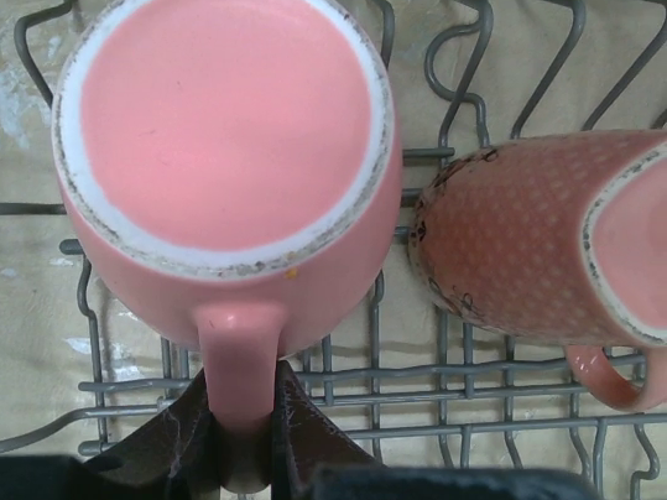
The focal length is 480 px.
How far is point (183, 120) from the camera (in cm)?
8.5
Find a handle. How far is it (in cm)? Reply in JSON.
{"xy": [588, 360], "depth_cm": 16.7}
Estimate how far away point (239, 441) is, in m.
0.109
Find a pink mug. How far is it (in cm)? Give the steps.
Position in the image: (228, 159)
Endpoints: (106, 282), (381, 62)
Size in the image = sqrt((381 - 106)^2 + (282 - 62)^2) = 352 px
Real size ≈ 6.7 cm
Distance = focal length * real size / size in the image = 480 * 6.7 / 352 = 9.1 cm
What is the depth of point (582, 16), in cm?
18.8
